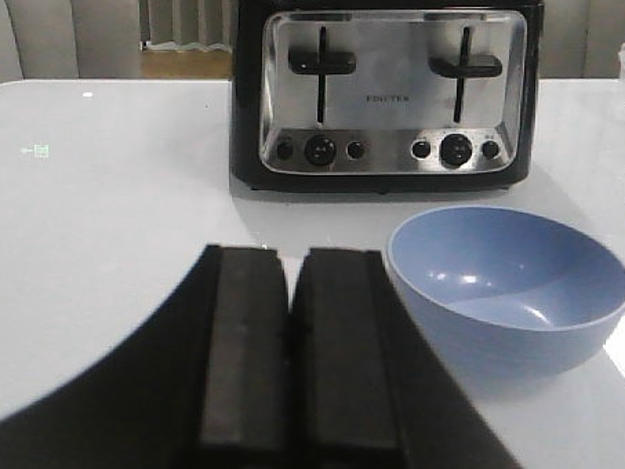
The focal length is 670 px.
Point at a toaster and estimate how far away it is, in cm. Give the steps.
Pixel: (387, 76)
Edge pixels: (233, 76), (537, 76)
Apparent size = 537 - 233 = 304 px
Physical size ~ 24.9 cm
Depth = focal length * physical size / apparent size = 670 * 24.9 / 304 = 54.9 cm
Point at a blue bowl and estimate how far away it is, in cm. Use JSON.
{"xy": [507, 288], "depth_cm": 44.2}
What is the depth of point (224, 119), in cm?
77.6
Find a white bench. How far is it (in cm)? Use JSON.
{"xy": [57, 202], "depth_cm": 57.4}
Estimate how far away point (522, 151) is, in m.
0.58
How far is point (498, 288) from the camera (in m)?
0.44
